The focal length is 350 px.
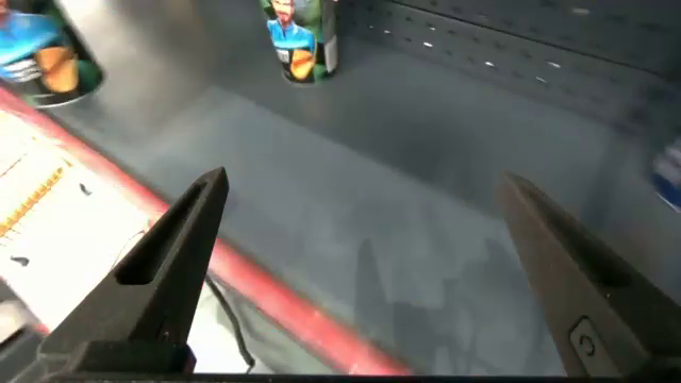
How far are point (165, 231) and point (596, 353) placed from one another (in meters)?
0.105

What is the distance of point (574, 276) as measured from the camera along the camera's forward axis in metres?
0.081

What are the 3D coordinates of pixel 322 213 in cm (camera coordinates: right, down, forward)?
(-1.5, 2.1, 32.3)

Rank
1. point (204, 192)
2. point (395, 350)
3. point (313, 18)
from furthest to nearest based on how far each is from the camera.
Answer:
1. point (313, 18)
2. point (395, 350)
3. point (204, 192)

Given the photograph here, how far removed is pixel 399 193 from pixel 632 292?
0.828ft

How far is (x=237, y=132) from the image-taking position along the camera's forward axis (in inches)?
14.90

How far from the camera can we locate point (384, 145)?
35.4 centimetres

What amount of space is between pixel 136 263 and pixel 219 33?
46.3 centimetres

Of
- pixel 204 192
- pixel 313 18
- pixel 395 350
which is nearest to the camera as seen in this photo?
pixel 204 192

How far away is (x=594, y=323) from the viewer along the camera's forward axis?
7.5 cm

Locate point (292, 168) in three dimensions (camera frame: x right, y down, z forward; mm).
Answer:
(-47, -22, 352)

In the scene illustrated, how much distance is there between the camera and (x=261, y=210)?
13.02 inches

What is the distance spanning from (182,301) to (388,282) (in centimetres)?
21.8

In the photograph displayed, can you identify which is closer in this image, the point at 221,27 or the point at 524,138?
the point at 524,138

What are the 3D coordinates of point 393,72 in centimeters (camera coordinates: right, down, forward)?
(6.3, -13.6, 40.5)

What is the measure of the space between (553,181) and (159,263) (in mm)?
332

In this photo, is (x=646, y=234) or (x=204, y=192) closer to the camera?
(x=204, y=192)

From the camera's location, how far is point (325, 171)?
1.135ft

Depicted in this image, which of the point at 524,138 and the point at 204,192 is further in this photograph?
the point at 524,138

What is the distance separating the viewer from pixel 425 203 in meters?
0.316

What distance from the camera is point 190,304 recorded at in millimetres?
90

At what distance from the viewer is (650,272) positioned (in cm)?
26.4

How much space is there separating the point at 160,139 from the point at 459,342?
348 millimetres
